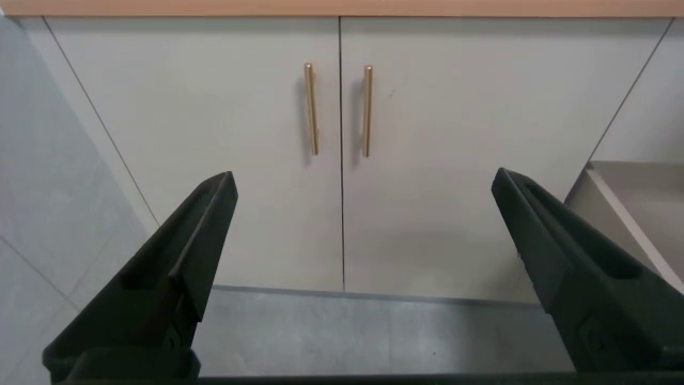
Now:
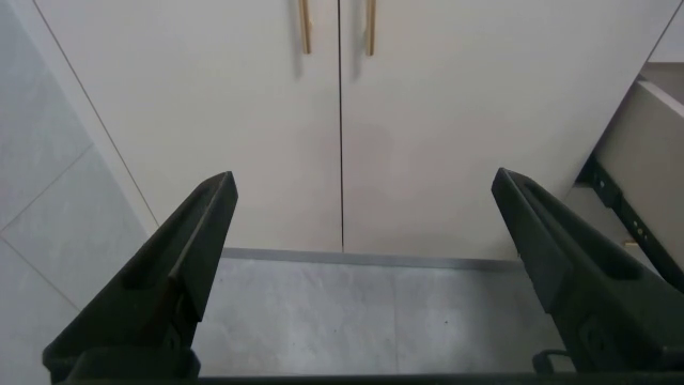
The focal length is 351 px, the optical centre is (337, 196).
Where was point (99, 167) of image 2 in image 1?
[137, 226]
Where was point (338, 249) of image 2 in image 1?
[339, 288]
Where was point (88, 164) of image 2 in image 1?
[128, 225]
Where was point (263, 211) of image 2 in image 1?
[275, 259]
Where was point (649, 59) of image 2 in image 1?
[593, 159]
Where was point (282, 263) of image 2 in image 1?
[290, 297]
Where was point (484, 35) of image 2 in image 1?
[459, 141]
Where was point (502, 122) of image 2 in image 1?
[477, 199]
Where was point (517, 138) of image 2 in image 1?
[491, 211]
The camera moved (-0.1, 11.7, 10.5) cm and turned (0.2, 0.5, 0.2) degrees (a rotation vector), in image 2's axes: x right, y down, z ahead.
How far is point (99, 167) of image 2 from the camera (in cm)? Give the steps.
Match in image 1: (137, 226)
Lens distortion: small
Corrected for the turn = (137, 226) rotated by (-0.2, -0.5, -0.2) degrees = (133, 228)
Disparity in y = 228 - 167 = 61 px
Pixels from centre = 228 - 196 = 32 px
Depth = (focal length * move down - pixels from centre * move ahead) / disparity = (351 * 11.7 - 32 * 10.5) / 61 = (4106.7 - 336) / 61 = 3770.7 / 61 = 61.8 cm
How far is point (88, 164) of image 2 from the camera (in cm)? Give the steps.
Match in image 1: (128, 225)
Lens distortion: small
Corrected for the turn = (128, 225) rotated by (-0.2, -0.5, -0.2) degrees = (124, 227)
Disparity in y = 227 - 164 = 63 px
Pixels from centre = 227 - 196 = 31 px
Depth = (focal length * move down - pixels from centre * move ahead) / disparity = (351 * 11.7 - 31 * 10.5) / 63 = (4106.7 - 325.5) / 63 = 3781.2 / 63 = 60.0 cm
